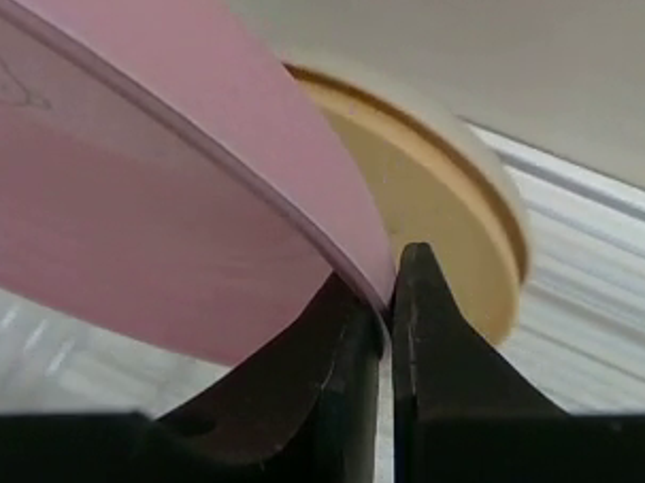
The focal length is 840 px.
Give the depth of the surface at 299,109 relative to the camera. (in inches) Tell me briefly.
4.4 in from the camera.
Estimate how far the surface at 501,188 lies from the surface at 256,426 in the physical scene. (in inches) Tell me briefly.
Looks like 11.2 in.
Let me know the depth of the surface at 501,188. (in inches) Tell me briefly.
Around 13.6 in.
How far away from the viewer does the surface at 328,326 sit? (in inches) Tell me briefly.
The surface at 328,326 sits about 4.1 in away.
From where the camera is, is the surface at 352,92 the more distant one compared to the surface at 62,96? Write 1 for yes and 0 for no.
1
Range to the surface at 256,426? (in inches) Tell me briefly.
Its depth is about 3.0 in.
